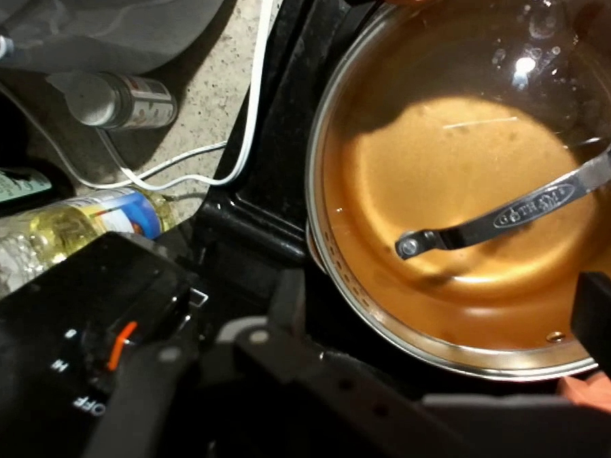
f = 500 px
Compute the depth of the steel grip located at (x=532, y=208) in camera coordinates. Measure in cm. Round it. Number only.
21
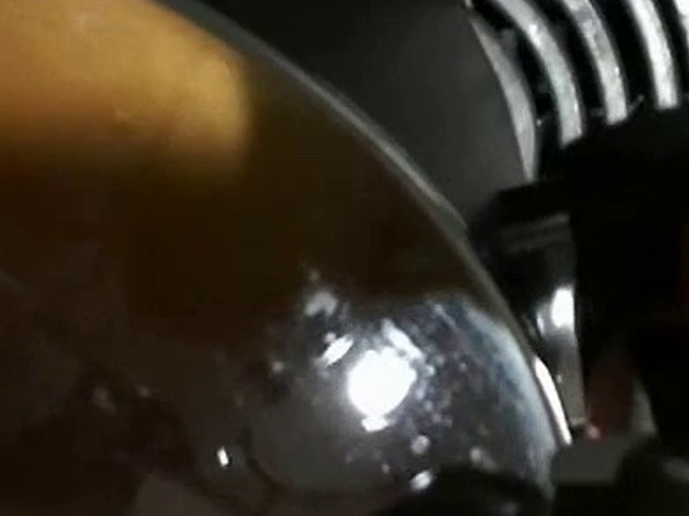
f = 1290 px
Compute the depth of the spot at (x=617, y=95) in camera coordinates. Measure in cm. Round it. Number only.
32
